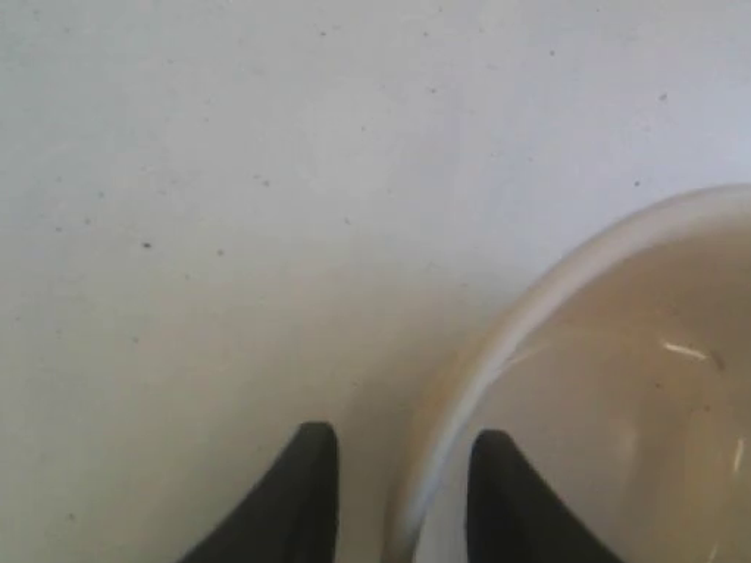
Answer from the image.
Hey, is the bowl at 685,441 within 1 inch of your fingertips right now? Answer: No.
